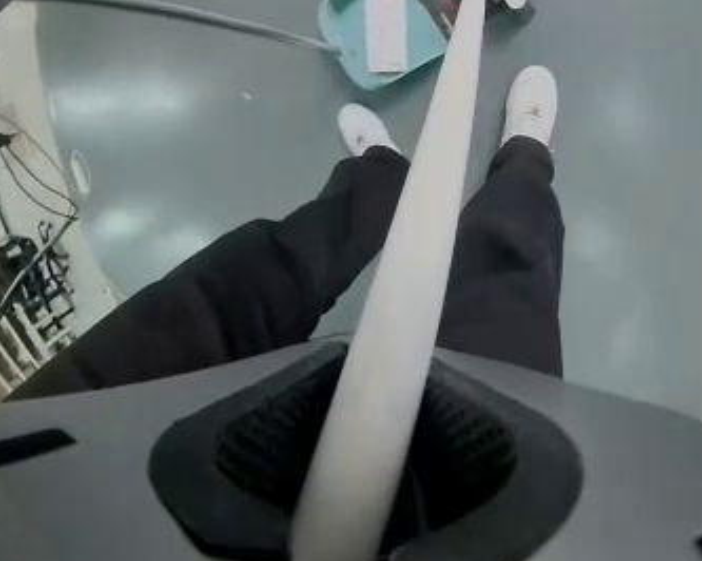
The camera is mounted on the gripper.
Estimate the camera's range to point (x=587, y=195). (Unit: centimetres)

61.5 centimetres.

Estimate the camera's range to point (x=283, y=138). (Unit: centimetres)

82.1 centimetres.

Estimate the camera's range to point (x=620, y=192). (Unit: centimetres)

57.9 centimetres.

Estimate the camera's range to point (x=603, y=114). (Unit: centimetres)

49.3 centimetres.

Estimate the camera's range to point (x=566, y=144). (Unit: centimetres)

56.6 centimetres.

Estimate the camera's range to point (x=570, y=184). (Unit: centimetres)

61.6 centimetres.

